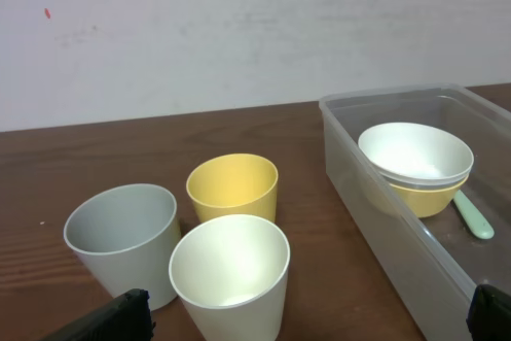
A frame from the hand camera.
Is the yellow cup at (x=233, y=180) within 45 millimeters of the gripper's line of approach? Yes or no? No
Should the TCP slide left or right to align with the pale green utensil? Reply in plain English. To line up with the pale green utensil, the gripper must shift right.
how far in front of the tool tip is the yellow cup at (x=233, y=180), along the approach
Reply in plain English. Along the gripper's pointing direction, the yellow cup at (x=233, y=180) lies ahead of the fingertips by 215 millimeters.
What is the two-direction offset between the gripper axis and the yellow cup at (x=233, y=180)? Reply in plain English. To line the gripper up with the yellow cup at (x=233, y=180) in its own frame, it should move 66 millimeters left and 62 millimeters down.
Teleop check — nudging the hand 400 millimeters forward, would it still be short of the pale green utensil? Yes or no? No
